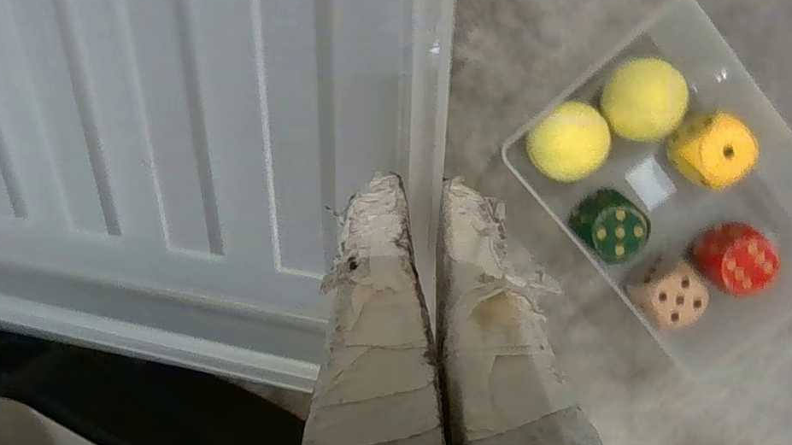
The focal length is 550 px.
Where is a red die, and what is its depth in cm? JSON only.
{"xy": [733, 251], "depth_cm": 45.0}
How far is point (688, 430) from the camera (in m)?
0.52
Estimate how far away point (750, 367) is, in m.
0.50
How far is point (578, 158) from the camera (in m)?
0.43
